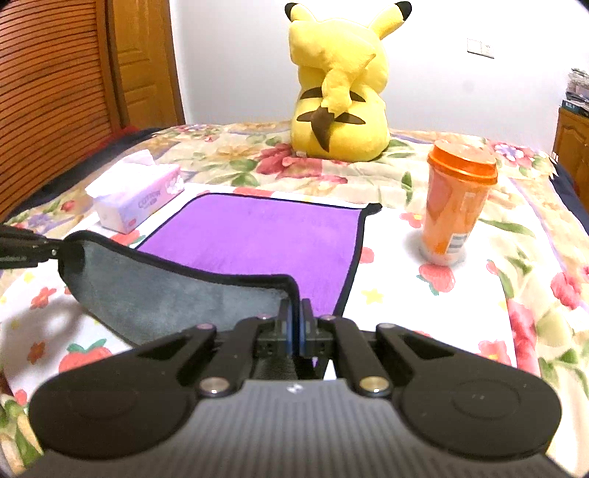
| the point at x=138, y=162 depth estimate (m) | 0.434 |
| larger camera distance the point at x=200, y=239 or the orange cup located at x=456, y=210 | point at x=200, y=239 |
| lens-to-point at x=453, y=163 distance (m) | 0.228 |
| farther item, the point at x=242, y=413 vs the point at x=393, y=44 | point at x=393, y=44 |
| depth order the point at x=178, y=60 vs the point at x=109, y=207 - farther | point at x=178, y=60 |
